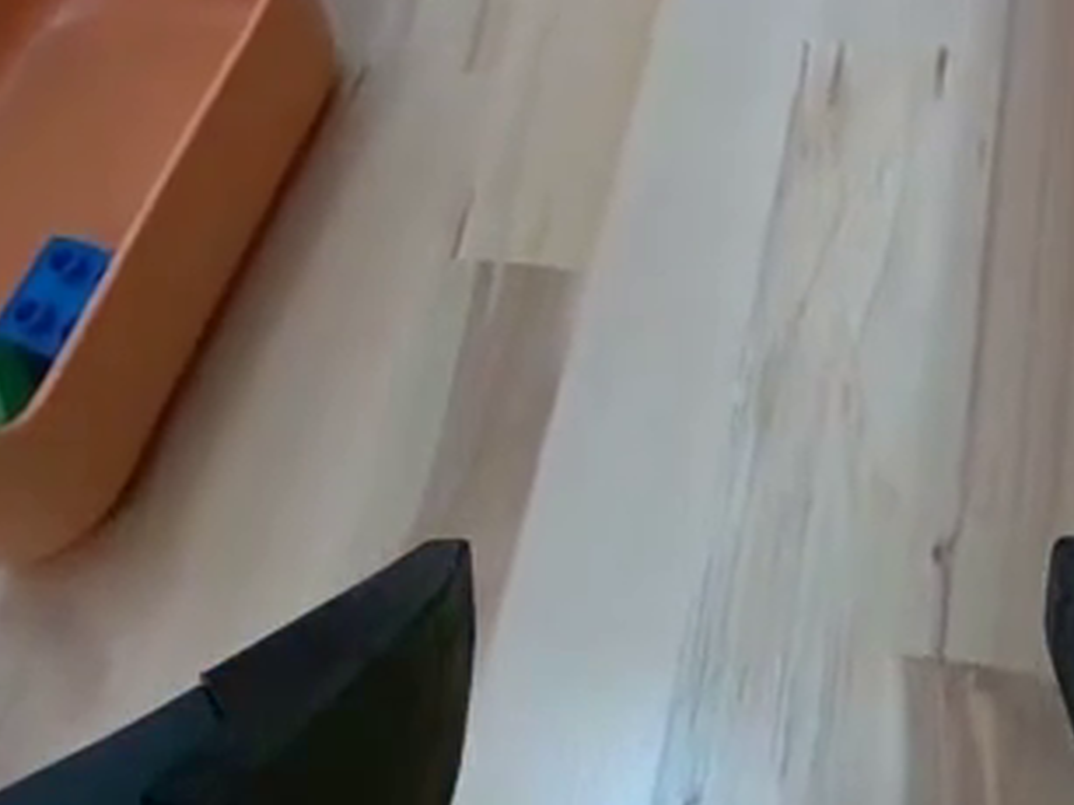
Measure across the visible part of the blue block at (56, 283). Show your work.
Physical span ~ 3.0 cm
Edges: (21, 346), (80, 243)
Span in pixels = sqrt((80 - 21)**2 + (346 - 243)**2) = 119 px
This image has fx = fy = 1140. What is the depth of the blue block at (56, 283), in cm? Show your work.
Depth = focal length * physical span / span in pixels = 1140 * 3.0 / 119 = 28.7 cm
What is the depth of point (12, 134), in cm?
34.6
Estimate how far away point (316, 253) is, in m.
0.312
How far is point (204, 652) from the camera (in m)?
0.270
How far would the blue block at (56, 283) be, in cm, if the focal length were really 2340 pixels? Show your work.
Depth = focal length * physical span / span in pixels = 2340 * 3.0 / 119 = 59.0 cm
